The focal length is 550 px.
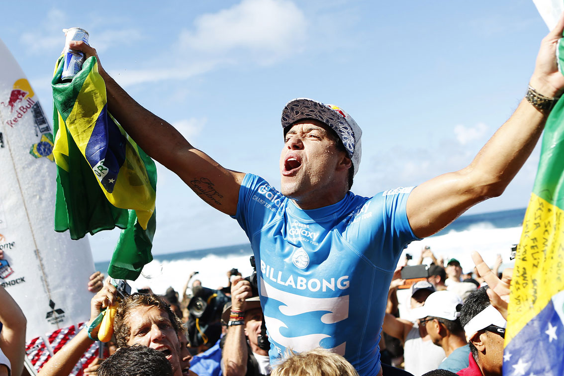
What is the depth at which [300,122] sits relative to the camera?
2611 mm

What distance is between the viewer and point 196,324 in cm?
627

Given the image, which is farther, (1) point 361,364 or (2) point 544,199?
(1) point 361,364

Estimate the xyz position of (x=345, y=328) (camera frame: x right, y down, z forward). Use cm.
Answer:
(27, 60, 236)

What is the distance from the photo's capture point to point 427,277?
691 cm

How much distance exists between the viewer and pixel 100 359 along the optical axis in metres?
4.09

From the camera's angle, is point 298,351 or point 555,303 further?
point 298,351

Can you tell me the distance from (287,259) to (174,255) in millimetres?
77192

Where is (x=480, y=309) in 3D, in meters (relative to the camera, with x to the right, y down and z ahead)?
(1.21, 0.74, 3.41)

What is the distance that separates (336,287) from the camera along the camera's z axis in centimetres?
232

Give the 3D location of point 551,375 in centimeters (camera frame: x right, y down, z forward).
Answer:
(82, 57, 170)

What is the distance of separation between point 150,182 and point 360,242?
3.79 ft

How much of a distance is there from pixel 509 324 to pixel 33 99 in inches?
221

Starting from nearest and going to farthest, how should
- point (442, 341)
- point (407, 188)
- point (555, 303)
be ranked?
point (555, 303), point (407, 188), point (442, 341)

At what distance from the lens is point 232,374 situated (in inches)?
157

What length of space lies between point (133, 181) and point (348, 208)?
3.42 ft

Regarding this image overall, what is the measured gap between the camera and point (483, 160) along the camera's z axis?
199 cm

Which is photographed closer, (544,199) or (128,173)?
(544,199)

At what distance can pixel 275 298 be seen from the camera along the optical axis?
96.7 inches

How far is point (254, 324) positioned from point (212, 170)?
228cm

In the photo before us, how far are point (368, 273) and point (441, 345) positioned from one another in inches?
94.0

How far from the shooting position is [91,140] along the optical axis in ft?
8.00

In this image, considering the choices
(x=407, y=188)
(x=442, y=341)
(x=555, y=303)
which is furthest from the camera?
(x=442, y=341)
